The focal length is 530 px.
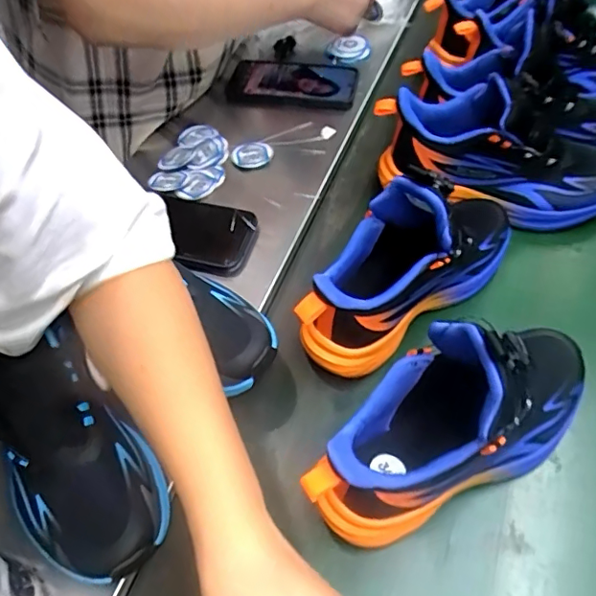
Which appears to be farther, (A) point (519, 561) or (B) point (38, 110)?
(A) point (519, 561)

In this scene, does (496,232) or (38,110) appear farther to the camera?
(496,232)

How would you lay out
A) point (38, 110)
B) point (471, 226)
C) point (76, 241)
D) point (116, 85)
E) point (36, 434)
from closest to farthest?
point (38, 110)
point (76, 241)
point (36, 434)
point (471, 226)
point (116, 85)

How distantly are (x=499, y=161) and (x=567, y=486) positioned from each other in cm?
30.4

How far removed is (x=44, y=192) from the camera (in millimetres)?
263

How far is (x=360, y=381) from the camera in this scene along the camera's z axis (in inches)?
18.49

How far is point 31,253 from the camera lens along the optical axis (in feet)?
0.859

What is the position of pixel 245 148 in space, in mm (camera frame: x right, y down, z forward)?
(-63, -180, 639)

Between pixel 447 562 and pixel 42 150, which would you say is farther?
pixel 447 562

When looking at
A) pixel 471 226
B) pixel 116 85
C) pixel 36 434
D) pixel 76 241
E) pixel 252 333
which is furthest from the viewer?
pixel 116 85

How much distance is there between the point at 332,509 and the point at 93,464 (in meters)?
0.166

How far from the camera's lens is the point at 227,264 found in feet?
1.728

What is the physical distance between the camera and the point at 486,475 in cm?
39.5

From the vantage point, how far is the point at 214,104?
73.4 cm

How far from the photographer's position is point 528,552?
15.21 inches

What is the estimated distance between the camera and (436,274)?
42.7 cm

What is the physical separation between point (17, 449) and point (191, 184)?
35.1cm

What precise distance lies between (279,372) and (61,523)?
7.97 inches

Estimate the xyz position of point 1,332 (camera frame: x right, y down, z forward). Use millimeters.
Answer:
(-170, 19, 305)

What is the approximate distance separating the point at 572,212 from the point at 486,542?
1.128 ft

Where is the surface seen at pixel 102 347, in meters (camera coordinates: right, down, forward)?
(-0.112, 0.028, 0.306)

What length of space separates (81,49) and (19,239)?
443mm

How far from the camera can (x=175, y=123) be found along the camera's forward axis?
2.259ft
